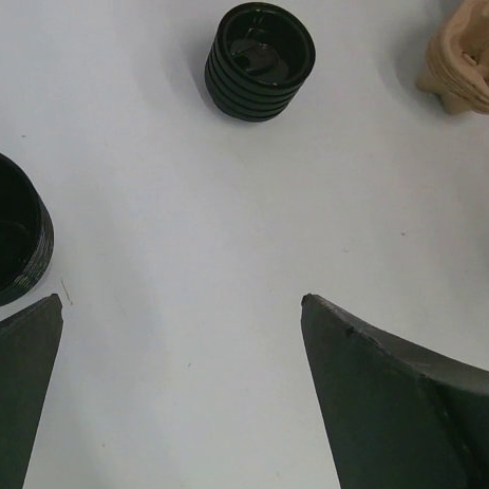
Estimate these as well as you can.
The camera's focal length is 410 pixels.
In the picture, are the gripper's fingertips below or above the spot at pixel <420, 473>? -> above
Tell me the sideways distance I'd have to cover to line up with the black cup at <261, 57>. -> right by 7.3 centimetres
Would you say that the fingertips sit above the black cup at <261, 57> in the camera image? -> no
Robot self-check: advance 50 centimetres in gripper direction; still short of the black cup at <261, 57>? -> no
